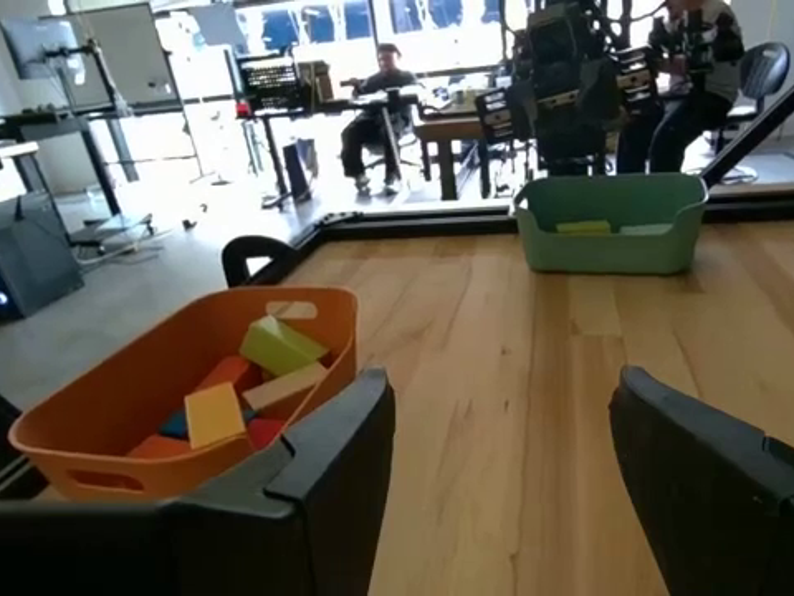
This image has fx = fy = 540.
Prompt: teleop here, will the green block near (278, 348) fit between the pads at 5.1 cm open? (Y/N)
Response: Y

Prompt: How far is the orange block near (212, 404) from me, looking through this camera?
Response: Roughly 31.6 cm.

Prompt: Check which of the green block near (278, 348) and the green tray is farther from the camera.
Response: The green tray.

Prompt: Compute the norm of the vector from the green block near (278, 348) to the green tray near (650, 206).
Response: Around 38.9 cm.

